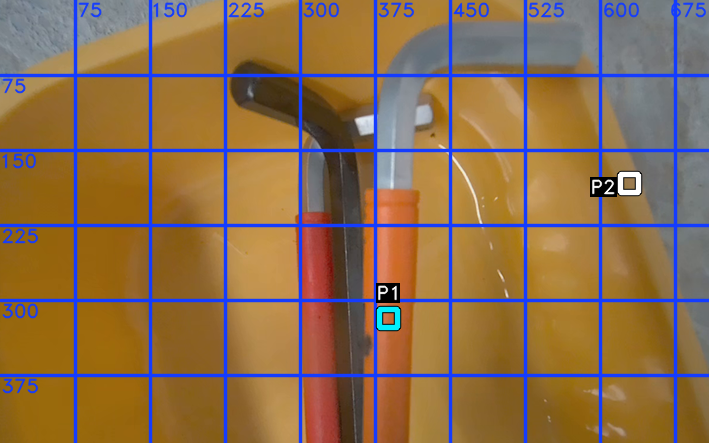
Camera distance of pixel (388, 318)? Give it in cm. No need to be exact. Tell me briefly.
I'd say 8 cm.
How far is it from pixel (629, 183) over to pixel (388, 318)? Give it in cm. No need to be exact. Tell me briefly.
Approximately 6 cm.
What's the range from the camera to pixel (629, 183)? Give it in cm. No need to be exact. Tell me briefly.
Pixel (629, 183) sits about 9 cm away.
